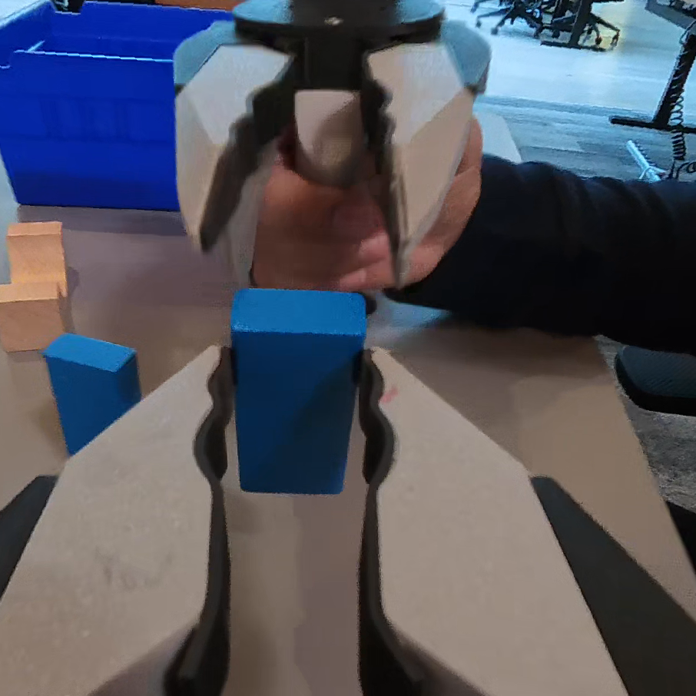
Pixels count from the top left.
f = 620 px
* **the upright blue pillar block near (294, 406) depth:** 14.8 cm.
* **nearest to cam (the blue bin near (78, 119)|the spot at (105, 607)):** The spot at (105, 607).
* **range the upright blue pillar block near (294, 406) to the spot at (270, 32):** 13.8 cm.
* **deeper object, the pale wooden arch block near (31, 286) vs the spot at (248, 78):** The pale wooden arch block near (31, 286).
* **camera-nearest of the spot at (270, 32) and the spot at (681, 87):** The spot at (270, 32).
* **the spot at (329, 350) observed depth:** 13.7 cm.
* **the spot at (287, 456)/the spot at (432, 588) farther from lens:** The spot at (287, 456).
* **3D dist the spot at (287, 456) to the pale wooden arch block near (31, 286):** 21.0 cm.
